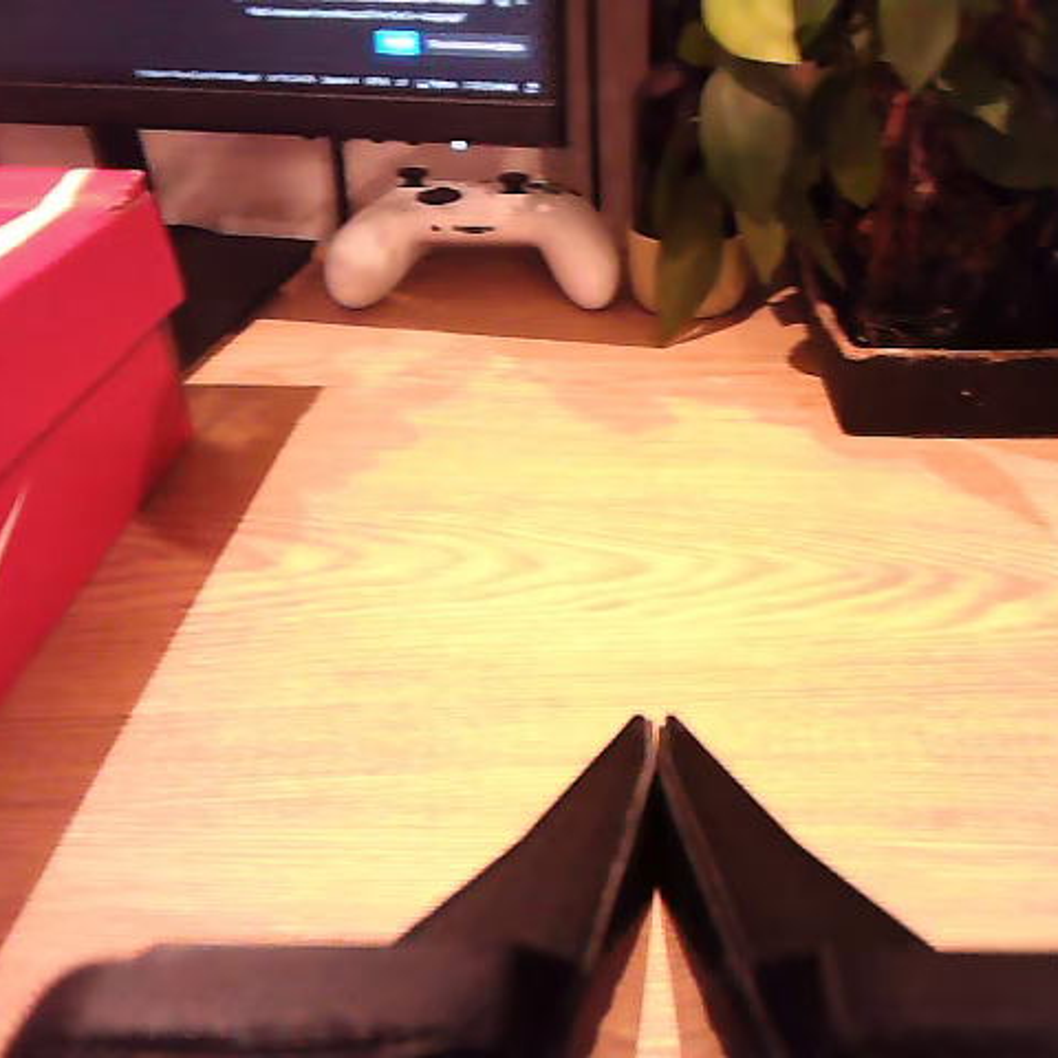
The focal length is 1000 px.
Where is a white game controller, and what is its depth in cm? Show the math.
Pixel: (521, 210)
Opposite edges: (333, 238), (609, 238)
Apparent size = 609 - 333 = 276 px
Real size ≈ 14.8 cm
Depth = focal length · real size / apparent size = 1000 · 14.8 / 276 = 53.6 cm
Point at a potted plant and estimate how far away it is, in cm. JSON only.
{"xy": [942, 159], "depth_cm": 43.8}
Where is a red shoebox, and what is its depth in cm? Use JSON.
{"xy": [56, 419], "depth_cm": 32.6}
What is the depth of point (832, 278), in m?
0.463
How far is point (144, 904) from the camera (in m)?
0.255
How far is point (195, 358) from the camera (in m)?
0.497
